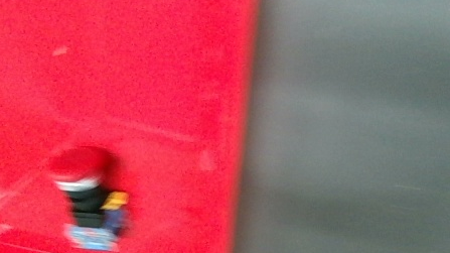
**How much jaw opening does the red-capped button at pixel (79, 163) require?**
0.04 m

